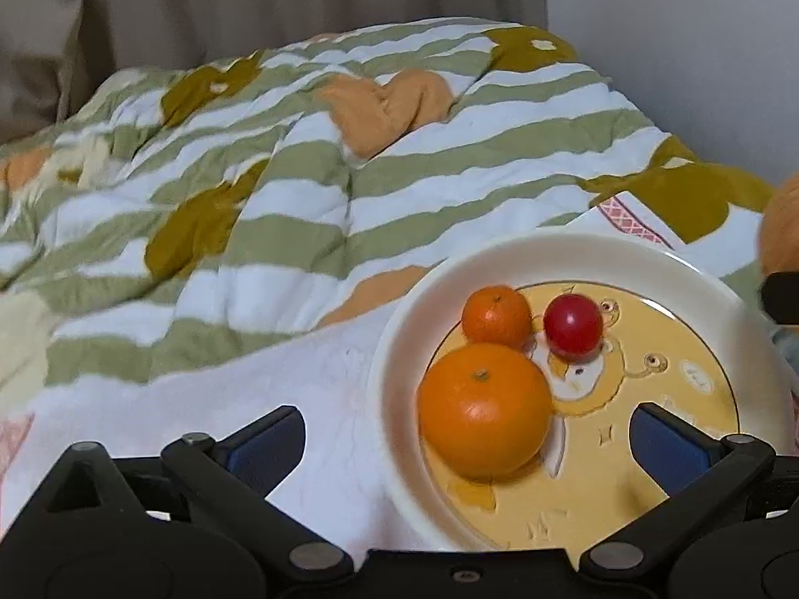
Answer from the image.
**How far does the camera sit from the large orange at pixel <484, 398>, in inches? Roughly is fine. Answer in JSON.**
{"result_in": 8}

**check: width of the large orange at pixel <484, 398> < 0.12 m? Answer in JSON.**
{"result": true}

